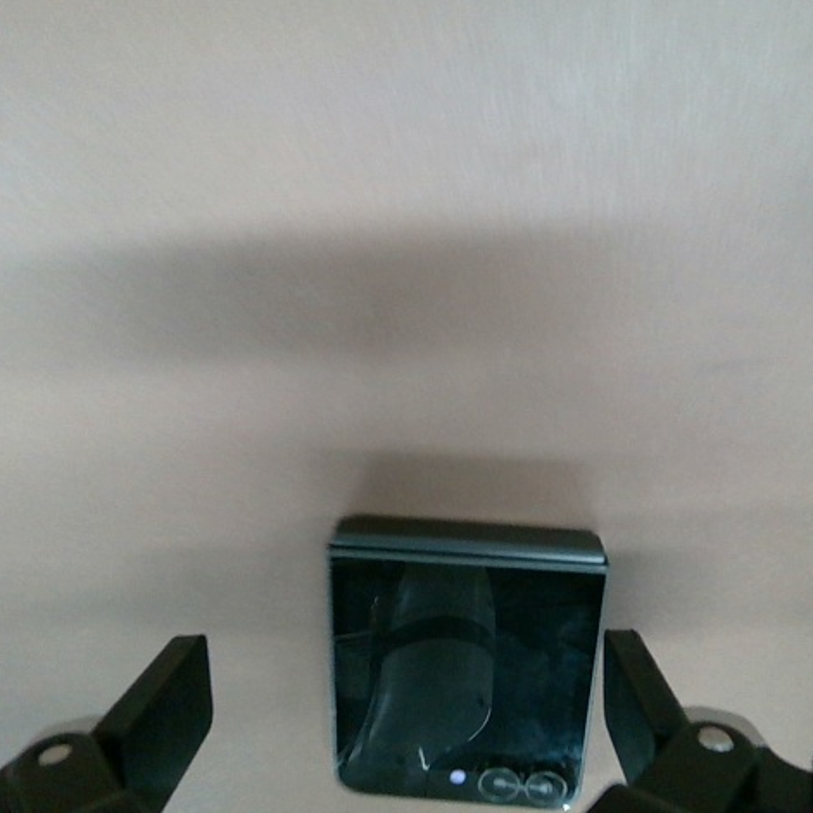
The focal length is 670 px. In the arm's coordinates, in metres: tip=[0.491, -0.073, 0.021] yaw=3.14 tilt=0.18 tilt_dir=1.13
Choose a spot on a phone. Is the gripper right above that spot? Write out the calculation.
Phone: at (465, 677)
Spot straight below the gripper: (413, 615)
Error right in the image ≈ 0.013 m
Error up in the image ≈ -0.019 m
Image right, in the arm's axes = (cos(yaw), sin(yaw)) = (cos(3.14), sin(3.14)) = (-1.000, 0.002)
Image up, in the arm's axes = (-sin(yaw), cos(yaw)) = (-0.002, -1.000)
Move = error right × image right + error up × image up = 0.013 × (-1.000, 0.002) + (-0.019) × (-0.002, -1.000) = (-0.013, 0.019) m
Goal = tip + move = (0.491, -0.073) + (-0.013, 0.019) = (0.478, -0.054) m
Distance to move = √((-0.013)² + 0.019²) = 0.023 m
Lined up (within 0.02 m)? 0.023 ≥ 0.02, so no
